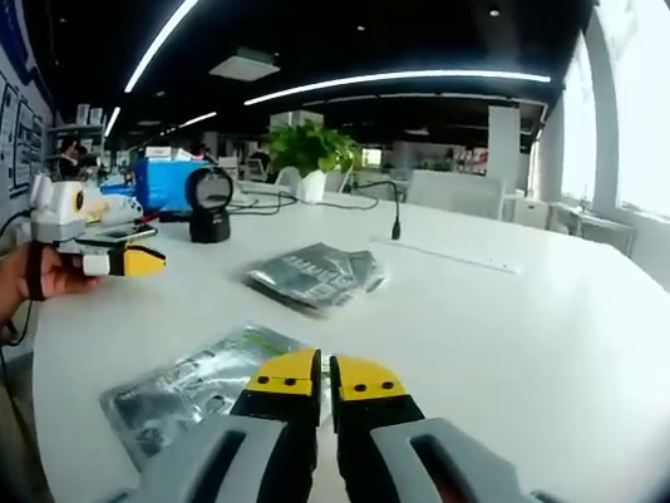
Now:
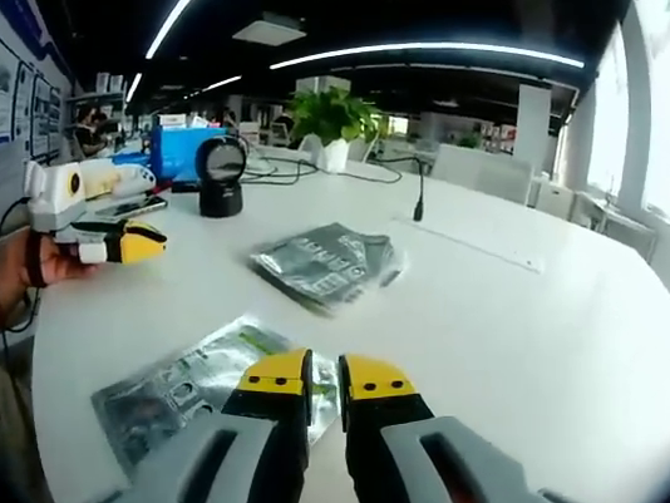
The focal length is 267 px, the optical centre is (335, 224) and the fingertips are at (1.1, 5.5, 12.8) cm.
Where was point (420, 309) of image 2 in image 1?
[406, 308]
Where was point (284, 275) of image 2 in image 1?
[277, 286]
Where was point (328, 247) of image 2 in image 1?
[315, 262]
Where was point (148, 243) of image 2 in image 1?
[150, 259]
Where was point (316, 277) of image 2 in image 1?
[308, 287]
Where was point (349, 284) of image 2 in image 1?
[337, 291]
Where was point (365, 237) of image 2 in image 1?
[349, 254]
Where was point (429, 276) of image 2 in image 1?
[412, 283]
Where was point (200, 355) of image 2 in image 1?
[207, 354]
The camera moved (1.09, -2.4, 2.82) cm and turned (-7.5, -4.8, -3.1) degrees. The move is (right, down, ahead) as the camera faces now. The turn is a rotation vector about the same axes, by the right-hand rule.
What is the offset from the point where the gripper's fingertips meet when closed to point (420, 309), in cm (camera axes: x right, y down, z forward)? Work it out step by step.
In image 1: (406, 308)
Lens distortion: small
Without the rotation = (406, 308) rotated by (7.5, 4.8, 3.1) degrees = (424, 277)
Parallax in y = 277 − 309 = -32 px
Pixels from centre = 277 − 224 = 53 px
Depth = (focal length × move down − pixels from centre × move ahead) ÷ parallax = (267 × (-2.4) − 53 × 2.82) ÷ (-32) = (-640.8 − 149.46) ÷ (-32) = -790.26 ÷ (-32) = 24.7 cm
Right of the camera ≈ 8.5 cm
Down from the camera ≈ 8.5 cm
Offset = (right, down, depth) − fingertips = (8.5, 8.5, 24.7) − (1.1, 5.5, 12.8) = (7.4, 3.0, 11.9) cm
If I closed now, would that point be between the fingertips? no
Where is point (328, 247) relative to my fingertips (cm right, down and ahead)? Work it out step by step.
In image 1: (315, 262)
Lens distortion: small
Without the rotation = (315, 262) rotated by (7.5, 4.8, 3.1) degrees = (336, 226)
Parallax in y = 226 − 247 = -21 px
Pixels from centre = 226 − 224 = 2 px
Depth = (focal length × move down − pixels from centre × move ahead) ÷ parallax = (267 × (-2.4) − 2 × 2.82) ÷ (-21) = (-640.8 − 5.64) ÷ (-21) = -646.44 ÷ (-21) = 30.8 cm
Right of the camera = (x − centre x) × depth ÷ focal length = (328 − 335) × 30.8 ÷ 267 = -0.8 cm
Down from the camera = (y − centre y) × depth ÷ focal length = (247 − 224) × 30.8 ÷ 267 = 2.7 cm
Offset = (right, down, depth) − fingertips = (-0.8, 2.7, 30.8) − (1.1, 5.5, 12.8) = (-1.9, -2.8, 18.0) cm
If I closed now, would that point be between the fingertips? no
